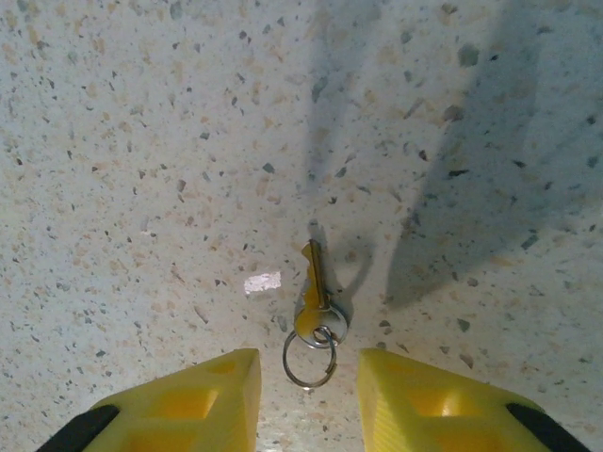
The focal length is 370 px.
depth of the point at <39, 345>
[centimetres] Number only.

14.8

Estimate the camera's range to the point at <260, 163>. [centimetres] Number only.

8.8

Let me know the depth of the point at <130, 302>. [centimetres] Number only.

12.1

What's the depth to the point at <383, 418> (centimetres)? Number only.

6.6

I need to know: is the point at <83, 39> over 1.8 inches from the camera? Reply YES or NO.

YES.

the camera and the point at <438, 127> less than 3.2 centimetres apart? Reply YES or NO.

NO.

